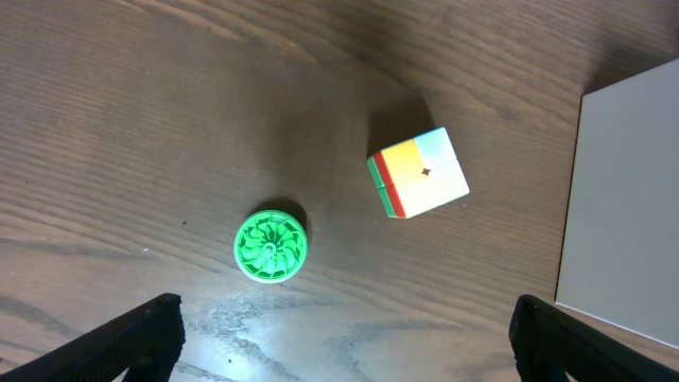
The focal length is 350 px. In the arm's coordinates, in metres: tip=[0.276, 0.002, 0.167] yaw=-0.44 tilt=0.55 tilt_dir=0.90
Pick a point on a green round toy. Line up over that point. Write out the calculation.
Green round toy: pixel (270, 244)
Spot straight below the gripper: (308, 251)
Error right in the image ≈ -0.028 m
Error up in the image ≈ 0.008 m
Image right, in the arm's axes = (cos(yaw), sin(yaw)) = (cos(-0.44), sin(-0.44)) = (0.905, -0.426)
Image up, in the arm's axes = (-sin(yaw), cos(yaw)) = (0.426, 0.905)
Move = error right · image right + error up · image up = -0.028 · (0.905, -0.426) + 0.008 · (0.426, 0.905) = (-0.022, 0.019) m
Goal = tip + move = (0.276, 0.002) + (-0.022, 0.019) = (0.254, 0.021) m
Length of the move = √((-0.022)² + 0.019²) = 0.029 m
Already lined up (within 0.02 m)? 0.029 ≥ 0.02, so no
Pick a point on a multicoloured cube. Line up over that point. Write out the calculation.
Multicoloured cube: pixel (416, 171)
Spot straight below the gripper: (308, 251)
Error right in the image ≈ 0.068 m
Error up in the image ≈ 0.059 m
Image right, in the arm's axes = (cos(yaw), sin(yaw)) = (cos(-0.44), sin(-0.44)) = (0.905, -0.426)
Image up, in the arm's axes = (-sin(yaw), cos(yaw)) = (0.426, 0.905)
Move = error right · image right + error up · image up = 0.068 · (0.905, -0.426) + 0.059 · (0.426, 0.905) = (0.087, 0.024) m
Goal = tip + move = (0.276, 0.002) + (0.087, 0.024) = (0.363, 0.026) m
Length of the move = √(0.087² + 0.024²) = 0.090 m
Already lined up (within 0.02 m)? 0.090 ≥ 0.02, so no
